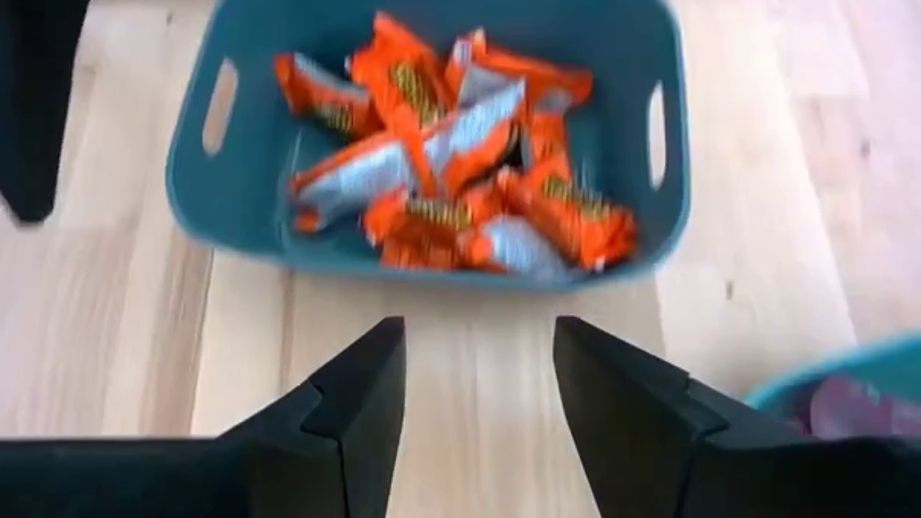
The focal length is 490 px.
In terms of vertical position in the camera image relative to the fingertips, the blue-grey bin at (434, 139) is further up.
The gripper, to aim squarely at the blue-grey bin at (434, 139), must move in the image up.
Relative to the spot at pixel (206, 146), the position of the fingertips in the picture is lower.
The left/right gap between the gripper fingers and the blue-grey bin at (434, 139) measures 1.3 cm left.
